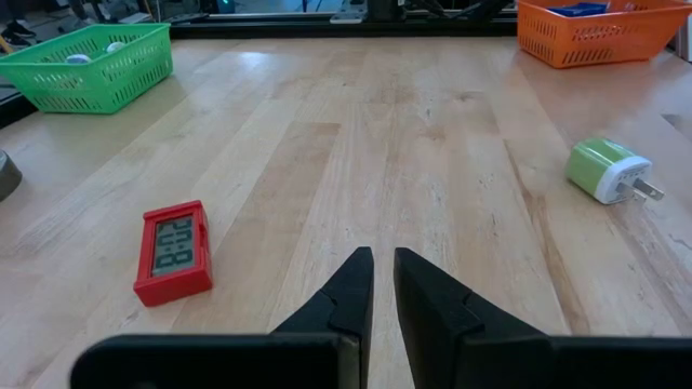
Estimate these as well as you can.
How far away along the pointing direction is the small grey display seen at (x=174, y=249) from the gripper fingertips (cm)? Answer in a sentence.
Counting only the direction the gripper points, the small grey display seen at (x=174, y=249) is ahead of the jaw tips by 7.4 cm.
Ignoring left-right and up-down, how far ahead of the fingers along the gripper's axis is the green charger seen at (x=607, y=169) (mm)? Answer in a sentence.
The remaining forward travel before the fingers are even with the green charger seen at (x=607, y=169) is 105 mm.
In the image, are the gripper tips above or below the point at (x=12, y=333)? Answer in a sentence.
In the image, the gripper tips are above the point at (x=12, y=333).
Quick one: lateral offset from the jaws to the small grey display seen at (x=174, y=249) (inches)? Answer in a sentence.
The lateral move that lines the hand up with the small grey display seen at (x=174, y=249) is 4.2 in left.
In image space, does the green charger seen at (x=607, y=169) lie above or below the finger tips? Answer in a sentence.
The green charger seen at (x=607, y=169) appears above the finger tips in the image.
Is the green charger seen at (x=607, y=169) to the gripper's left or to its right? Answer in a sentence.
Relative to the gripper, the green charger seen at (x=607, y=169) is on the right.
